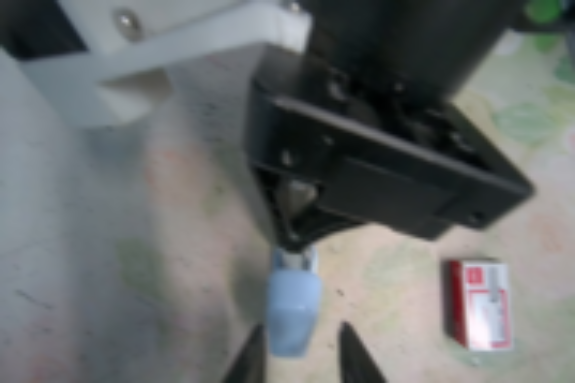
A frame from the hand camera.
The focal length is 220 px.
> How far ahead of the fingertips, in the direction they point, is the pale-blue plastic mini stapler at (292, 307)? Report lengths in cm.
1.5 cm
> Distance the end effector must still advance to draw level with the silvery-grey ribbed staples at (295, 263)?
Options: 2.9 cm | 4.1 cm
4.1 cm
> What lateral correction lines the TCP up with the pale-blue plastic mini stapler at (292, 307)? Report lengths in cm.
left 0.3 cm
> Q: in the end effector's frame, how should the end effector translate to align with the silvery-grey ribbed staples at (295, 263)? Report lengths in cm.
left 0.2 cm and up 0.1 cm
